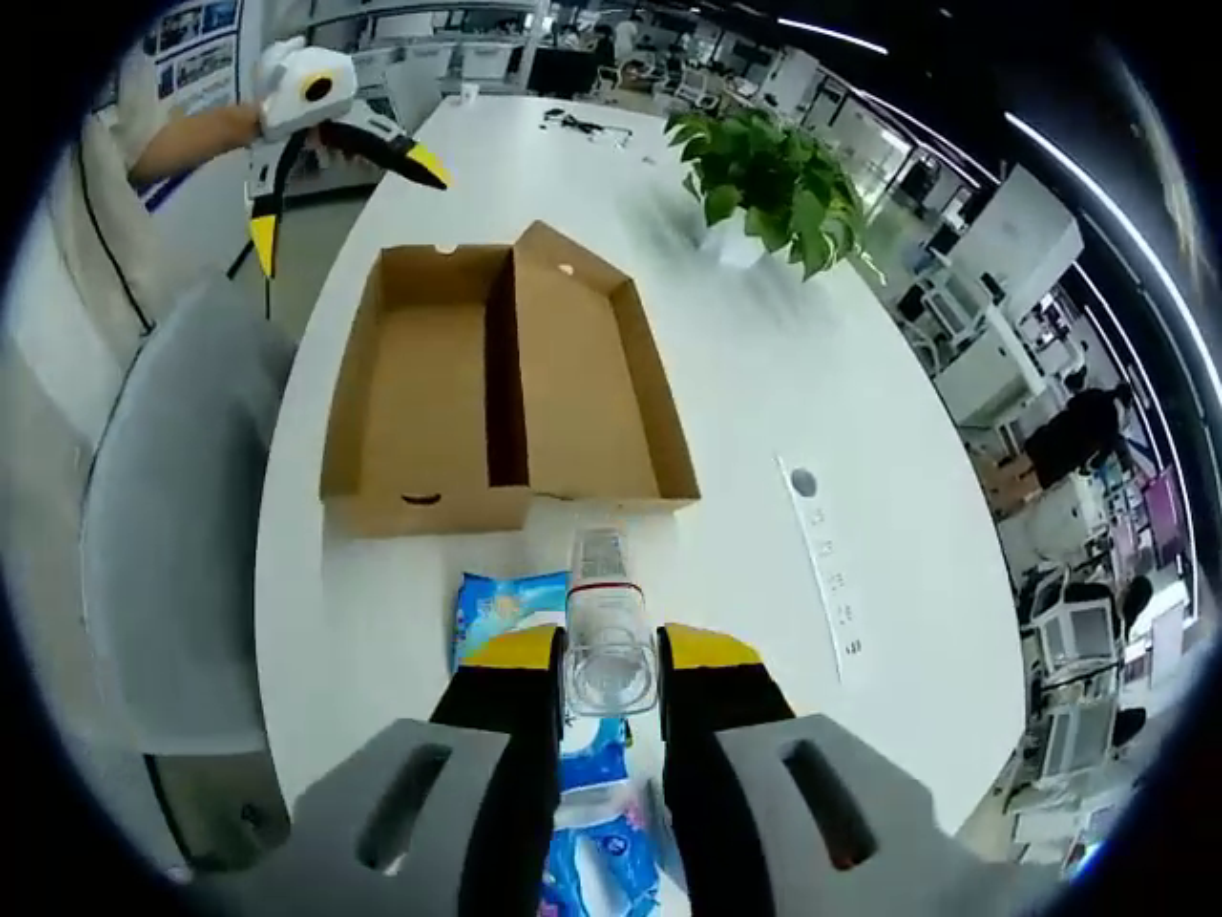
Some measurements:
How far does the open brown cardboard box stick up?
It stands 8.9 cm high.
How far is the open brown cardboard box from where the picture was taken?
I'd estimate 39.8 cm.
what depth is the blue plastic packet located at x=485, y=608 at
Looks like 26.4 cm.
